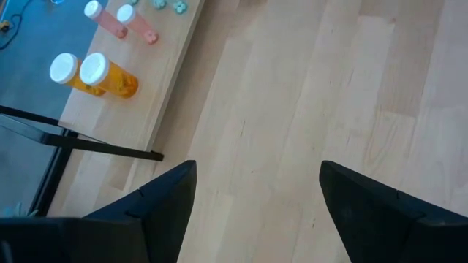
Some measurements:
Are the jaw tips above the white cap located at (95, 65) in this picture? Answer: Nope.
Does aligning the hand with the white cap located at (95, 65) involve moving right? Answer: Nope
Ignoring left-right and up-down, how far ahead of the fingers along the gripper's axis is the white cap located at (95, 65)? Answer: The white cap located at (95, 65) is 0.226 m ahead.
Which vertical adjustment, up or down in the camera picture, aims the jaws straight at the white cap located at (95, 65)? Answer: Camera frame says up.
